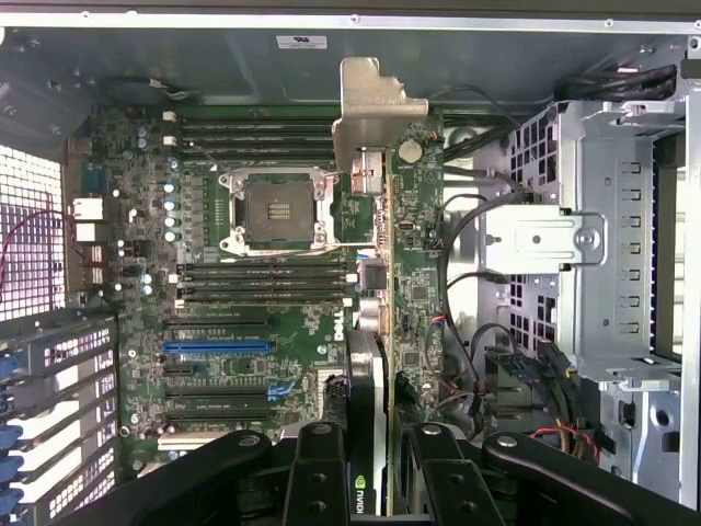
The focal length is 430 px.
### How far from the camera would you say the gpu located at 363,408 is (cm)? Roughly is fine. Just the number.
13

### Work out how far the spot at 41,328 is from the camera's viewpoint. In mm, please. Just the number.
295

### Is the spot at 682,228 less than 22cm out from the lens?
No.

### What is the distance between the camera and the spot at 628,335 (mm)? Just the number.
307

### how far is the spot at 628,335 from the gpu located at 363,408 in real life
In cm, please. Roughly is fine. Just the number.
26

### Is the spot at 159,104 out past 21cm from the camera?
Yes.

